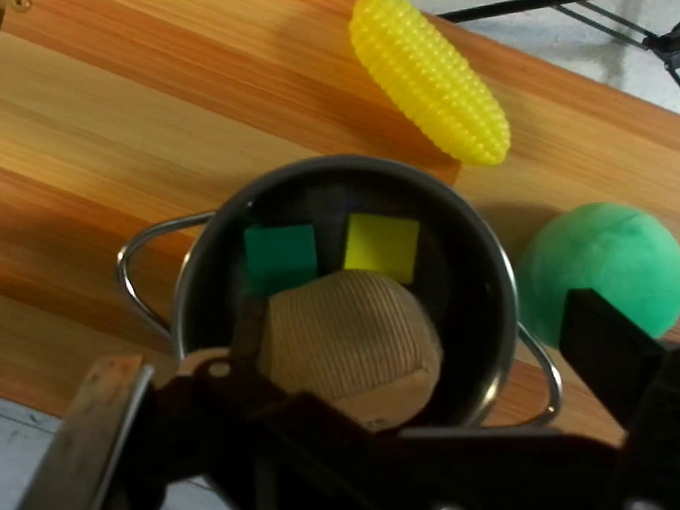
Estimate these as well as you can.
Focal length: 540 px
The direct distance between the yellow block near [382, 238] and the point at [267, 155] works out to 3.2 in.
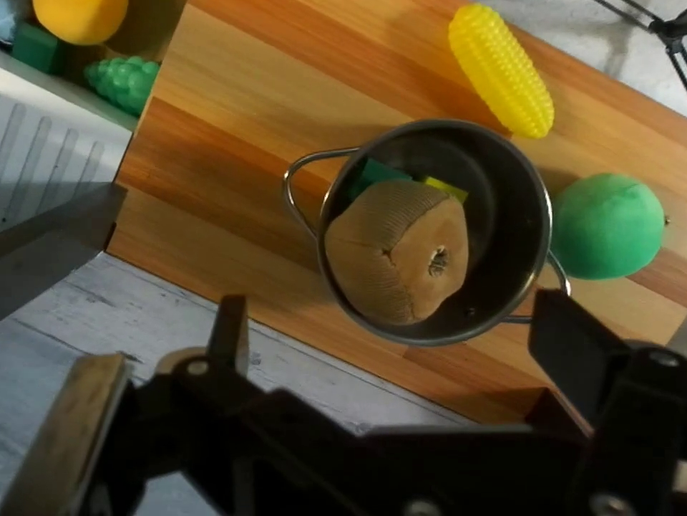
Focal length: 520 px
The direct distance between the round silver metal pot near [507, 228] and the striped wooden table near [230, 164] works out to 7.3 in.
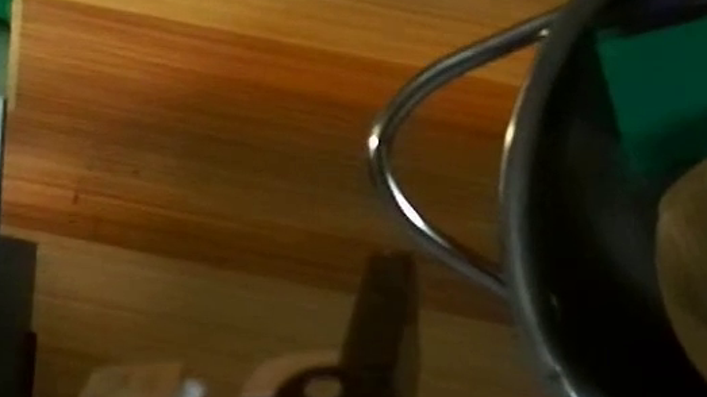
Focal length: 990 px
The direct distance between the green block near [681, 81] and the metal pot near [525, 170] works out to 1.6 in.
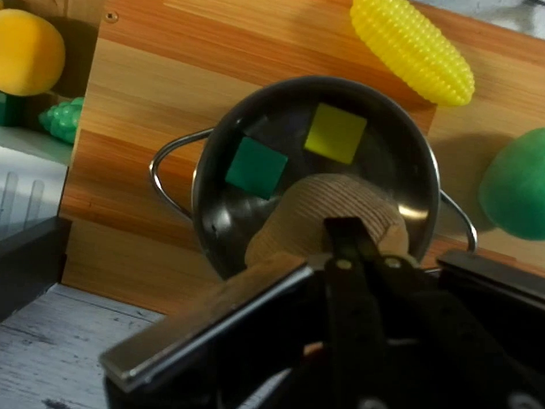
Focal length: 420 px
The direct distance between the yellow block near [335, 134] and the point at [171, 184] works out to 5.2 in.
